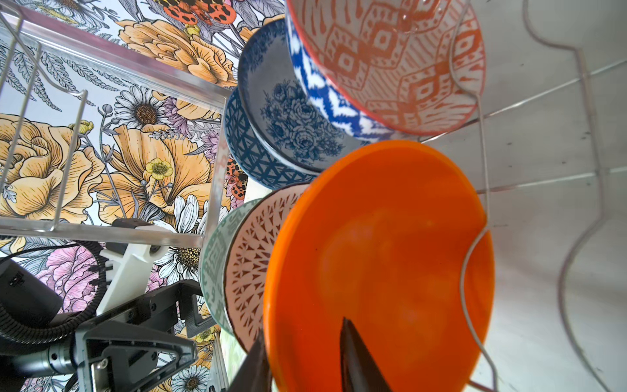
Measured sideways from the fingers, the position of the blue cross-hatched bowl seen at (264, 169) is 3.4 centimetres left.
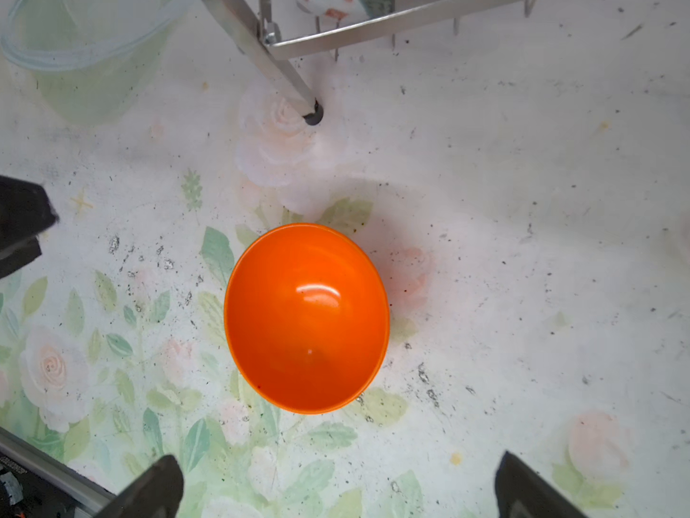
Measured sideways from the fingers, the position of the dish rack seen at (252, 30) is 4.1 centimetres left.
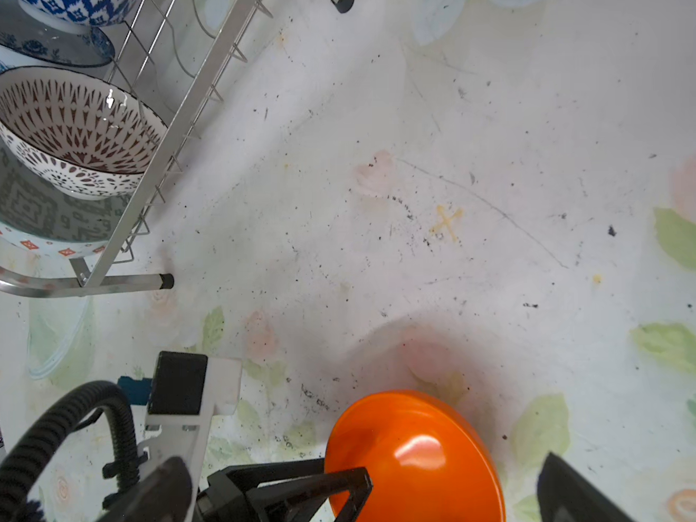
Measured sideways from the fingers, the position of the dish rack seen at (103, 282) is 23.7 centimetres left.
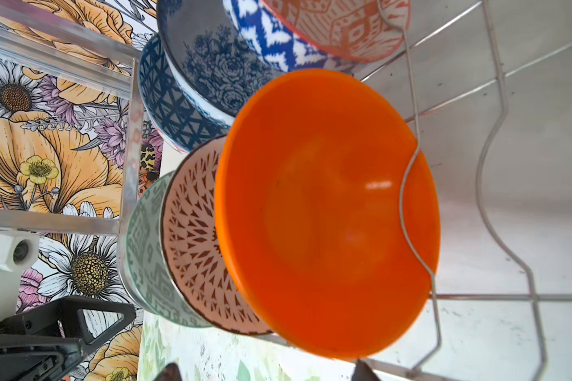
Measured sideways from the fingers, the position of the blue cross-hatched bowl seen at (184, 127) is 5.9 centimetres left.
